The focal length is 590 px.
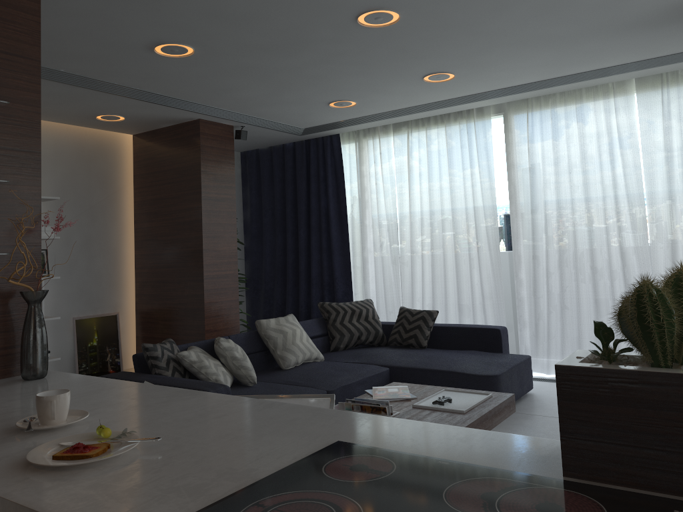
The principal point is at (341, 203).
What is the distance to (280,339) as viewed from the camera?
15.2ft

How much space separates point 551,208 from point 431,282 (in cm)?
141

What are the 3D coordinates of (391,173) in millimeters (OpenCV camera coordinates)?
(539, -323, 6391)

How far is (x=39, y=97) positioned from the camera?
2540 millimetres

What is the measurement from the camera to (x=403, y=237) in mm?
6283

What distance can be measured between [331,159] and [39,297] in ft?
11.0

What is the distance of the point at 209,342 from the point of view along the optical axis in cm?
431

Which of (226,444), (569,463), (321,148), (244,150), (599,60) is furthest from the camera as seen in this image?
(244,150)

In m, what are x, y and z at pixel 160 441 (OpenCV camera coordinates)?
(-0.44, 0.57, 1.42)

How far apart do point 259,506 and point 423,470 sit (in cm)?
33

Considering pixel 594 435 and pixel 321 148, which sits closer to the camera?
pixel 594 435

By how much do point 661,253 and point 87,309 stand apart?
528 centimetres

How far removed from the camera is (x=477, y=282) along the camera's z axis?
5.82 m

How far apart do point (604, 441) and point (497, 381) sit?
10.7 feet

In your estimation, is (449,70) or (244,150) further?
(244,150)

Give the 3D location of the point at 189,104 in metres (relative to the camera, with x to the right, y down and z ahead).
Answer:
(-1.33, -0.87, 5.15)

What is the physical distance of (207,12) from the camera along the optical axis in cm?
325

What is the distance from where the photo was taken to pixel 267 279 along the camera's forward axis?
7232 mm

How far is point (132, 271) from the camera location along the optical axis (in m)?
6.27

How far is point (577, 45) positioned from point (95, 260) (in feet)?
15.8

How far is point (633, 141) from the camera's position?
500cm

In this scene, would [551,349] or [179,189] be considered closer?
[551,349]

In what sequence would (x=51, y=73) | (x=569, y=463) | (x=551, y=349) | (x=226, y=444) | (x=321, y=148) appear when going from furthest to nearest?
(x=321, y=148), (x=551, y=349), (x=51, y=73), (x=226, y=444), (x=569, y=463)
